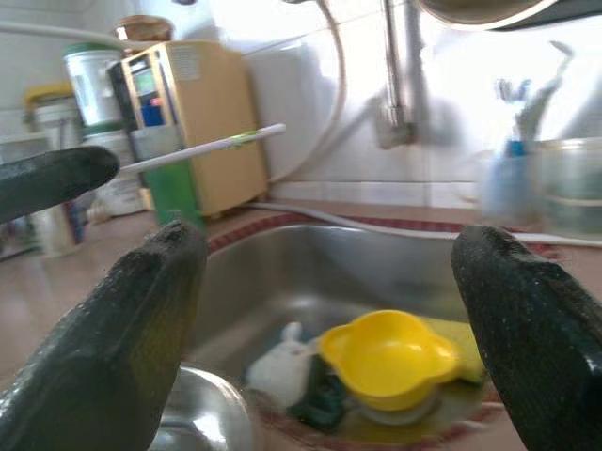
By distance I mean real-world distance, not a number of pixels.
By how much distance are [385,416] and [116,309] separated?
39.3 centimetres

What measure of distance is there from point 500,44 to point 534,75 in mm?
100

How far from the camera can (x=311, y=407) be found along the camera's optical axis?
39.4cm

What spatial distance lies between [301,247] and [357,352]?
0.215 meters

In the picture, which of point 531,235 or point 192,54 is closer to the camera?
point 531,235

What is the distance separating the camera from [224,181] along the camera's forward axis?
2.094 ft

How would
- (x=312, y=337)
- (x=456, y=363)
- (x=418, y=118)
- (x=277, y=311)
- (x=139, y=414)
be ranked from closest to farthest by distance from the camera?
(x=139, y=414) → (x=456, y=363) → (x=312, y=337) → (x=418, y=118) → (x=277, y=311)

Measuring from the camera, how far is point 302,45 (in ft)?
2.004

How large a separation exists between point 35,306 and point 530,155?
0.571 metres

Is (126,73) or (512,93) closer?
(512,93)

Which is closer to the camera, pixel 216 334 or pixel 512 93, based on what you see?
pixel 512 93

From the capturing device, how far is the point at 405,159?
55.8 cm

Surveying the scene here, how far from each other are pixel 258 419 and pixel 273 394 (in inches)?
8.63

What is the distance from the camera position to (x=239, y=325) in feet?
1.886

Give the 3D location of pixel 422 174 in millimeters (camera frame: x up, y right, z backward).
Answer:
(67, 175, -549)

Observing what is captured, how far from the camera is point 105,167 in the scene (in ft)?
0.796

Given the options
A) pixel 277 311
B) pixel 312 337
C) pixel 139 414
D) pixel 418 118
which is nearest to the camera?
pixel 139 414

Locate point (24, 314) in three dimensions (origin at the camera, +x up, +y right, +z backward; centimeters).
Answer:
(-10.2, -30.2, -41.0)

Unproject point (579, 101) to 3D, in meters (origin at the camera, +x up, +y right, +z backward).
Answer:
(0.129, 0.299, -0.408)

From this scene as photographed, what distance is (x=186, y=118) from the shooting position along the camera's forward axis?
1.894 feet

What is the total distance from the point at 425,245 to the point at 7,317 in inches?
19.16

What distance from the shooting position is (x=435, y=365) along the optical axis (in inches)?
14.97

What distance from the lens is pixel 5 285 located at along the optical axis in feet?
1.714
